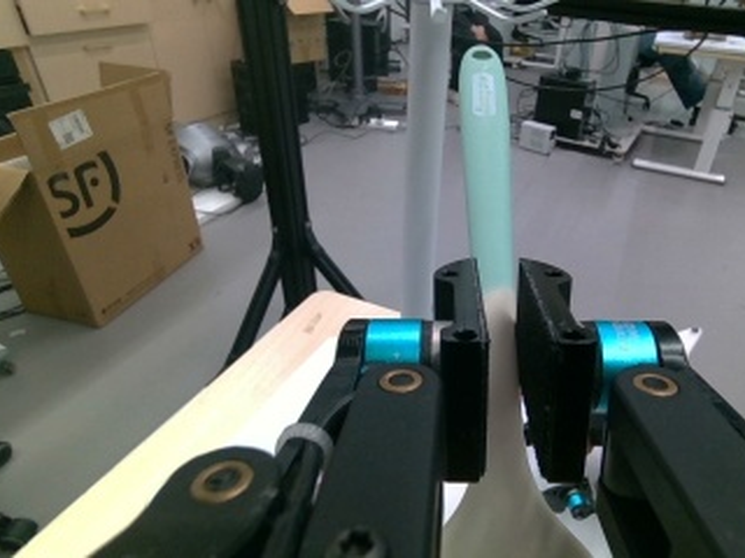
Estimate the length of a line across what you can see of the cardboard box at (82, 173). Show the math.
True size ≈ 65.1 cm
Edge pixels: (36, 107), (157, 280)
Size in the image = √((157 − 36)² + (280 − 107)²) = 211 px
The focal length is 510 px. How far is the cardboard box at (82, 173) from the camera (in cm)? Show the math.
Depth = focal length × true size ÷ size in the image = 510 × 65.1 ÷ 211 = 157.4 cm
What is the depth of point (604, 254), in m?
2.01
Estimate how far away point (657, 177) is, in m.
2.76
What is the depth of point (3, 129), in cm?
207.7
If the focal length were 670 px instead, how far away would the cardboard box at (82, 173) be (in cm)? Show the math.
Depth = focal length × true size ÷ size in the image = 670 × 65.1 ÷ 211 = 206.7 cm
